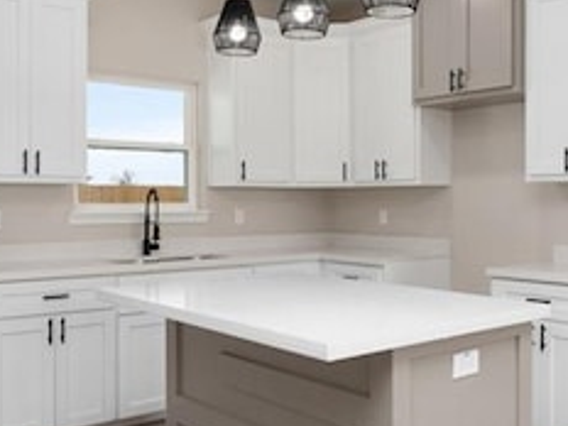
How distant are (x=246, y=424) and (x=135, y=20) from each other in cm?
318

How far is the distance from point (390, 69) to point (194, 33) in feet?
4.57

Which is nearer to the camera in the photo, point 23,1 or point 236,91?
point 23,1

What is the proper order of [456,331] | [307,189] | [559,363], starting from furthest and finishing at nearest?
[307,189]
[559,363]
[456,331]

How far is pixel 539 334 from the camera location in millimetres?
3817

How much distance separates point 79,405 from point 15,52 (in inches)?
77.1

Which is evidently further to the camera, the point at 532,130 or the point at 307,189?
the point at 307,189

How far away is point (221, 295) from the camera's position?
283 cm

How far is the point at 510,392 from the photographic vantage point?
2.45m

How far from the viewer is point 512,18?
13.8 feet

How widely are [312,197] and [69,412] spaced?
2594 millimetres

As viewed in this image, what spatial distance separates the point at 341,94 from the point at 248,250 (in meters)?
1.32

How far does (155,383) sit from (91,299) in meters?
0.65

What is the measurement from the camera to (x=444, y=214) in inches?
203

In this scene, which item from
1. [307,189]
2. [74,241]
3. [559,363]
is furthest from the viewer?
[307,189]

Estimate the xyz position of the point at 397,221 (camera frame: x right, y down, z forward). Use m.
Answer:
(0.84, 0.06, 5.50)

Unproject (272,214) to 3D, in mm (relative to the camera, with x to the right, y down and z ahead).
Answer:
(-74, 5, 5733)

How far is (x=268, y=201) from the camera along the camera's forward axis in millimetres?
5693

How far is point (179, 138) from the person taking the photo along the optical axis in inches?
209

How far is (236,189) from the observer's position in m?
5.51

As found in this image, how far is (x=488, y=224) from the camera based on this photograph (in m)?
4.84

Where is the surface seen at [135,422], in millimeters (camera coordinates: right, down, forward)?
(-862, 1226, 4517)

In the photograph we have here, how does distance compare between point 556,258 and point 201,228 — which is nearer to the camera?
point 556,258
